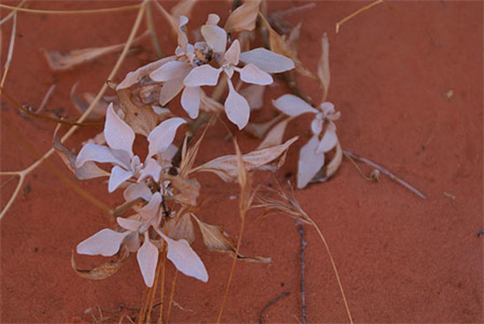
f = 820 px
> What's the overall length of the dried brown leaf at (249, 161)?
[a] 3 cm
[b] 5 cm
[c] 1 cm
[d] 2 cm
b
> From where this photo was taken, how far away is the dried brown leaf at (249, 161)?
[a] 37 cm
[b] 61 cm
a
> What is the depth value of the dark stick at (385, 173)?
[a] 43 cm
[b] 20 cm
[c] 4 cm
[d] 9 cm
a
